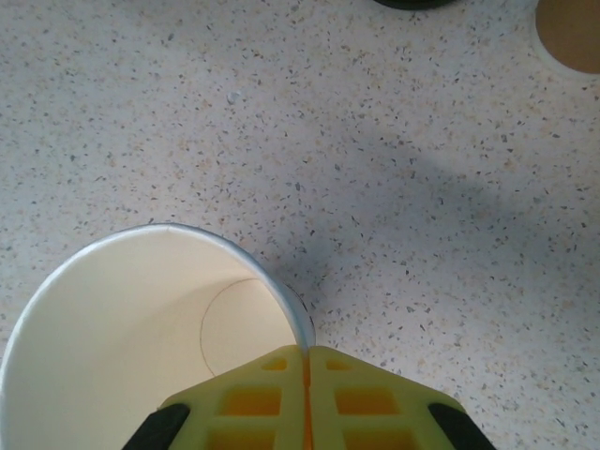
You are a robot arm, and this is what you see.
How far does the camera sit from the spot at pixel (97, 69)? The spot at pixel (97, 69) sits about 25.0 cm away.
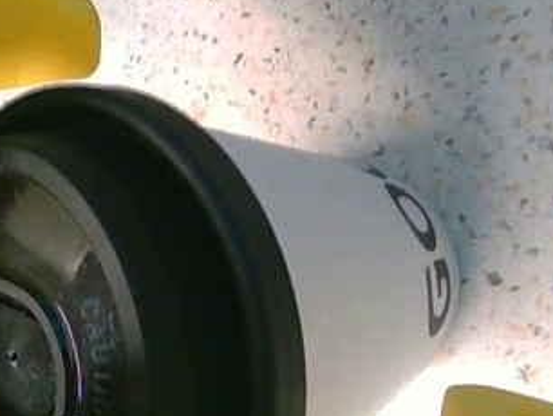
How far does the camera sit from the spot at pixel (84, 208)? The spot at pixel (84, 208) sits about 9.4 cm away.
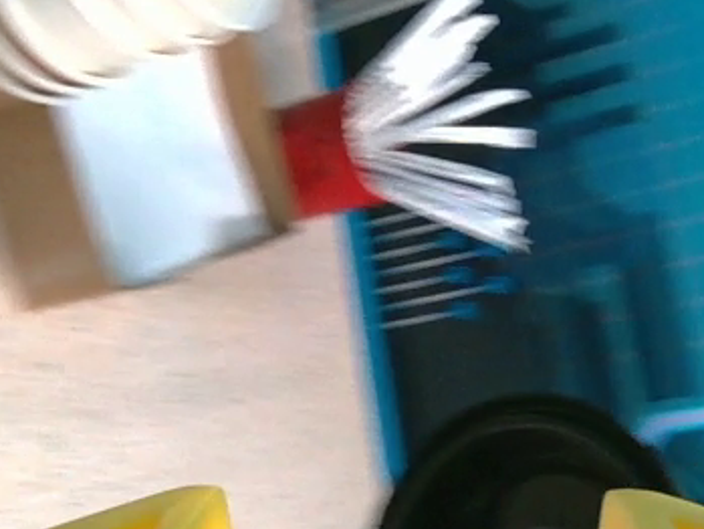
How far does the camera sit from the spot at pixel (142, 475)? The spot at pixel (142, 475) sits about 45.3 cm away.
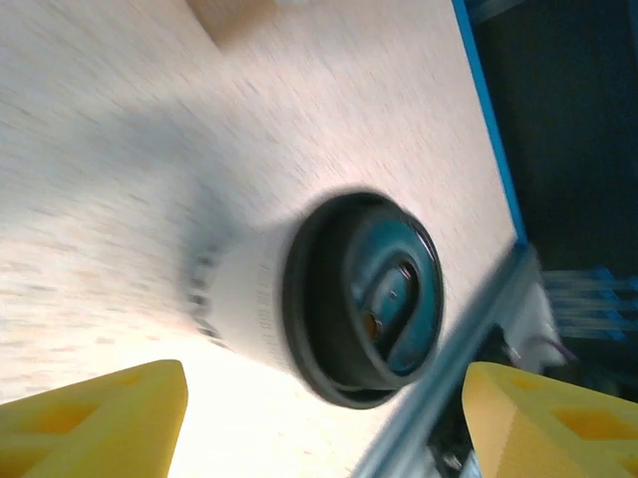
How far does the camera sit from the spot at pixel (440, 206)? The spot at pixel (440, 206) sits about 43.1 cm away.
